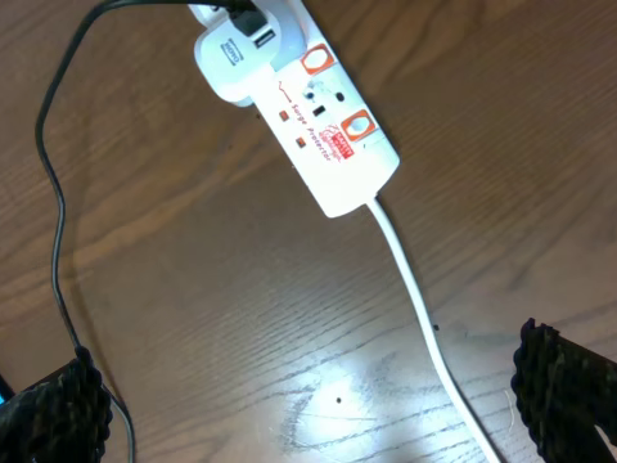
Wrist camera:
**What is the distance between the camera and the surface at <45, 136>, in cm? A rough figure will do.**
about 34 centimeters

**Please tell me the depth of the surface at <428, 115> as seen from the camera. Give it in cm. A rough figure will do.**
about 31 centimeters

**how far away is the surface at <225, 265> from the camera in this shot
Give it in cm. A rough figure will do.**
about 34 centimeters

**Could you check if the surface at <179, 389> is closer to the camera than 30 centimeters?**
no

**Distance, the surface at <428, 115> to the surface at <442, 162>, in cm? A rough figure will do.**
about 4 centimeters

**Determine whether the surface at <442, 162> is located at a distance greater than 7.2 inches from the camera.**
yes

